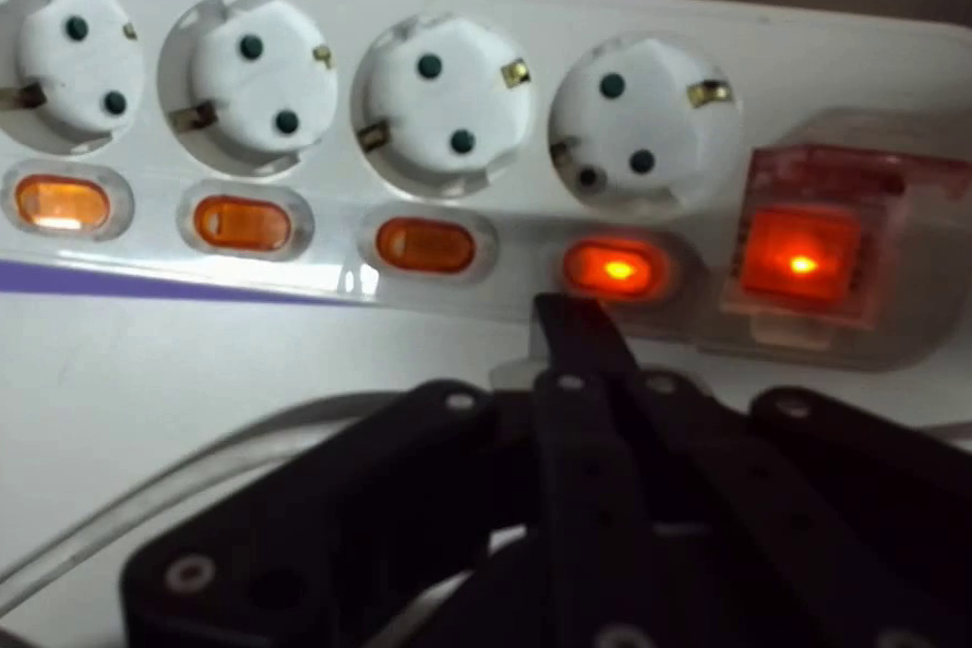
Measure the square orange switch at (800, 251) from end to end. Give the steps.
True span ≈ 2.3 cm
Opposite edges: (746, 243), (856, 261)
Span in the image = √((856 − 746)² + (261 − 243)²) = 111 px
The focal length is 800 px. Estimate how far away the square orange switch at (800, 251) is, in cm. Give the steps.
Depth = focal length × true span / span in the image = 800 × 2.3 / 111 = 16.6 cm
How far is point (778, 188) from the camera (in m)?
0.169
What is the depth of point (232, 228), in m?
0.181
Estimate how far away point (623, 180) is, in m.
0.186
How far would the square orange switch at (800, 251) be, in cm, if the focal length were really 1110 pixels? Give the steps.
Depth = focal length × true span / span in the image = 1110 × 2.3 / 111 = 23.0 cm
